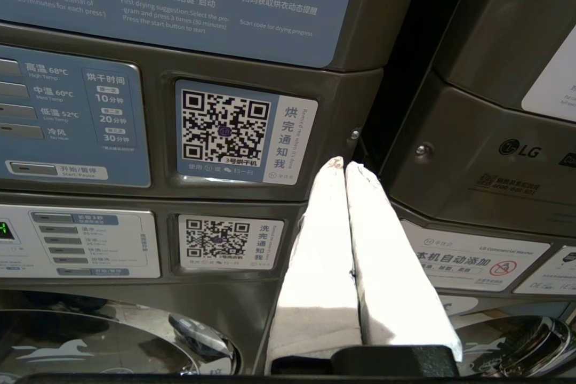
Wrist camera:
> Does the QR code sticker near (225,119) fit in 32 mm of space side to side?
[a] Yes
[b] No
[b] No
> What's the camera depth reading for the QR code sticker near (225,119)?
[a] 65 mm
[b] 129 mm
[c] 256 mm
[c] 256 mm
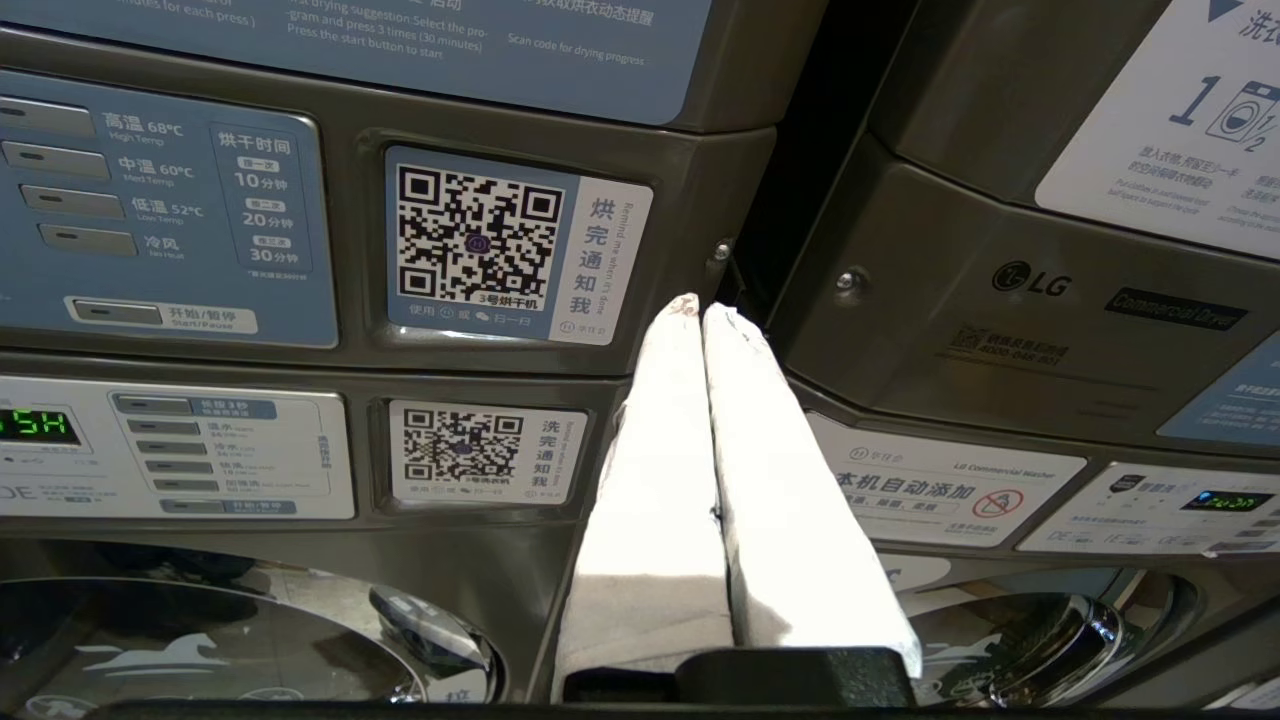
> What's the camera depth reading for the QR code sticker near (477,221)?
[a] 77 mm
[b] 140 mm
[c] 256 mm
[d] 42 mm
[c] 256 mm
